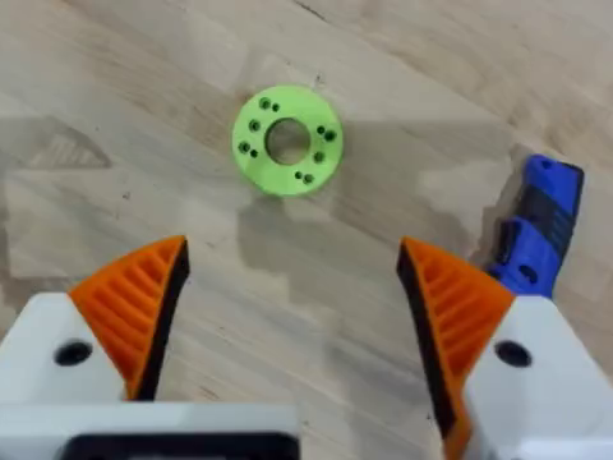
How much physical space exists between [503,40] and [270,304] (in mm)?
294

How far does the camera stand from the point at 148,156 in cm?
39.6

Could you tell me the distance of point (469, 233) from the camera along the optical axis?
412 mm

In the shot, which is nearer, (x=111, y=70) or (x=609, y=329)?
(x=111, y=70)

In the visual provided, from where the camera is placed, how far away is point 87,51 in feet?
1.244

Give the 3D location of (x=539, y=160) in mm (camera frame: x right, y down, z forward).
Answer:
(180, -54, 372)

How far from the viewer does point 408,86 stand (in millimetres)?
387

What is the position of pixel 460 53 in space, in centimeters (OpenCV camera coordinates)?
(12.4, -14.3, 38.2)

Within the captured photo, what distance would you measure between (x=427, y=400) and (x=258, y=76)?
32.9 centimetres

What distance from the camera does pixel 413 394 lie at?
44.1 centimetres

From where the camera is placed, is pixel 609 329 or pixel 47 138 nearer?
pixel 47 138

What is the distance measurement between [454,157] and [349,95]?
103mm

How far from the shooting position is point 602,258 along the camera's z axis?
16.41 inches

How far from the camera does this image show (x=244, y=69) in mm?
383

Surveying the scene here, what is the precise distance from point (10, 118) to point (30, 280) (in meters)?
0.146

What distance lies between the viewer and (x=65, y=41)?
1.239 feet

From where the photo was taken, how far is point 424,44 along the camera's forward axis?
381 millimetres

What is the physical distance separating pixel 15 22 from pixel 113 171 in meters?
0.145

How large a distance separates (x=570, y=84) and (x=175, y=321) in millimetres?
392

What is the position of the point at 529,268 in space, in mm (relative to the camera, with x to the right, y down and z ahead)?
(177, 31, 383)

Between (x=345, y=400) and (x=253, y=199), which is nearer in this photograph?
(x=253, y=199)
